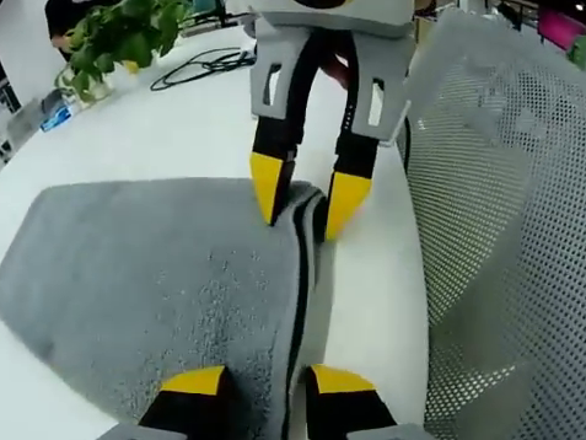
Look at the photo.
Which is closer to where the photo was taken from, the point at (x=182, y=422) or the point at (x=135, y=411)? Format: JSON Answer: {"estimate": "point at (x=182, y=422)"}
Would you say the point at (x=421, y=275) is behind the point at (x=386, y=187), depth-wise, from the camera's view? Format: JSON Answer: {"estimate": false}
Would you say the point at (x=197, y=112) lies more than 7 inches from where the camera is? Format: JSON Answer: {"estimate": true}
Depth of the point at (x=130, y=301) from the viewer, in inches? Format: JSON Answer: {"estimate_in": 5}
what is distance between the point at (x=240, y=380) and the point at (x=421, y=275)
Give it in inches. Format: JSON Answer: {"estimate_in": 5}
The point at (x=240, y=380) — depth, in inches? Format: JSON Answer: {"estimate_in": 4}
